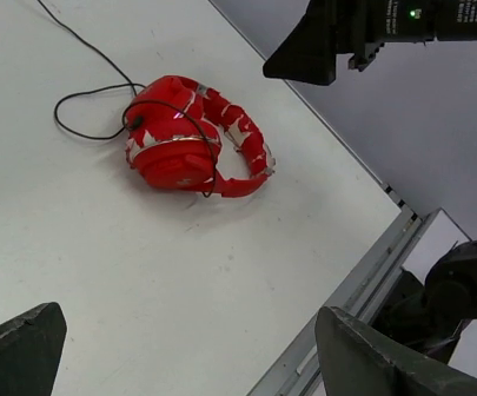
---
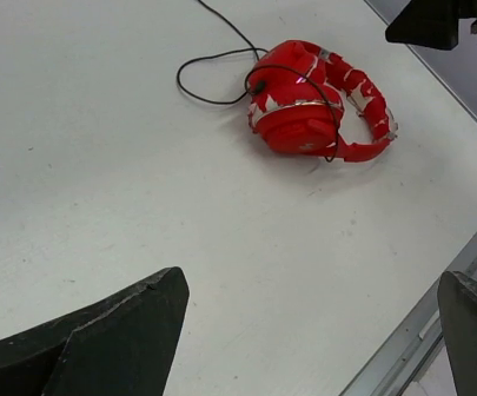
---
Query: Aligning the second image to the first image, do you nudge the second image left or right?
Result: left
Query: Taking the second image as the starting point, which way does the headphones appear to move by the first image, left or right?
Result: left
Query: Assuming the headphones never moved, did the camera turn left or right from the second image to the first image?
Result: right
